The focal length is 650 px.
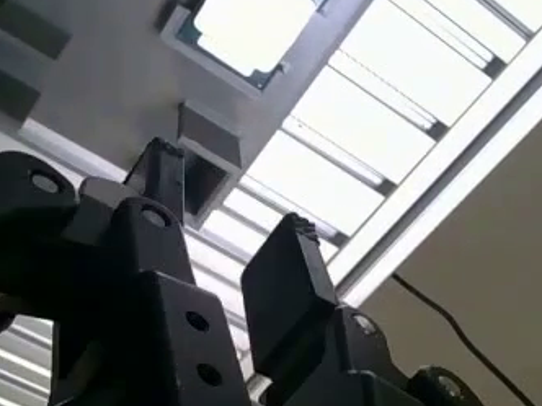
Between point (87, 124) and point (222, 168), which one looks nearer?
point (222, 168)

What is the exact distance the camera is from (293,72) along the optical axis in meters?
0.311

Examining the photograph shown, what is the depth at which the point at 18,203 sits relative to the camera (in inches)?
3.75

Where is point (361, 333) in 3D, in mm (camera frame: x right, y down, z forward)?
(17, 25, 123)

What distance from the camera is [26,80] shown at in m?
0.300

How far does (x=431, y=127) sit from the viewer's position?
0.345 metres

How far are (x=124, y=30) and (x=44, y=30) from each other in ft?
0.117

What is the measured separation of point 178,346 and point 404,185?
29.1 cm

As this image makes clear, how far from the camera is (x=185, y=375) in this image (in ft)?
0.248

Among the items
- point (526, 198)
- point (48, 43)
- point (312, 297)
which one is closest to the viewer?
point (312, 297)

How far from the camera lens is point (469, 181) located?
35.8 centimetres

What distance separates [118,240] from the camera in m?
0.105

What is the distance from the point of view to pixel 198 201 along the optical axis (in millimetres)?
308

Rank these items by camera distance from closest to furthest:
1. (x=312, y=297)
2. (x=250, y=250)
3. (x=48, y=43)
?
1. (x=312, y=297)
2. (x=48, y=43)
3. (x=250, y=250)

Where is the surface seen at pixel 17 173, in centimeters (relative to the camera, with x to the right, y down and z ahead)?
(-4.1, -0.5, 10.1)

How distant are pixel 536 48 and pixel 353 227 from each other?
127 millimetres

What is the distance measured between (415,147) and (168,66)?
135 millimetres

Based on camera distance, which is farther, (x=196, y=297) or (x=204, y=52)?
(x=204, y=52)

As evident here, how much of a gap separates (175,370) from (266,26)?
232 mm

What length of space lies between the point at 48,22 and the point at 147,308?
238mm

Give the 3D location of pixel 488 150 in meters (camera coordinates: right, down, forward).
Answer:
(0.112, -0.027, 0.350)

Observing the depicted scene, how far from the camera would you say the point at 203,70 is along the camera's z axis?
1.006 ft

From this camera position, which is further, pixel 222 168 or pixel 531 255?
pixel 531 255
